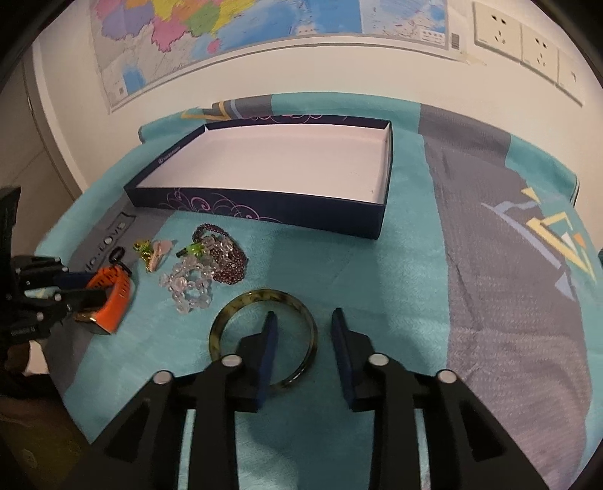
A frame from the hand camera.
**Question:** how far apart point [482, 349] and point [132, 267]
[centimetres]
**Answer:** 28

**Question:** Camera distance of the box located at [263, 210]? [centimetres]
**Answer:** 17

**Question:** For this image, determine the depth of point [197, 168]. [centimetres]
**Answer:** 27

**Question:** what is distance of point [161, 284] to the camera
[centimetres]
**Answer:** 16

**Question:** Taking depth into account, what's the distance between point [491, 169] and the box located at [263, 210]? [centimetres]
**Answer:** 30

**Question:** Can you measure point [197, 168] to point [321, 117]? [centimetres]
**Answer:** 18

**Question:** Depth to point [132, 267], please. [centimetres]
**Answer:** 17

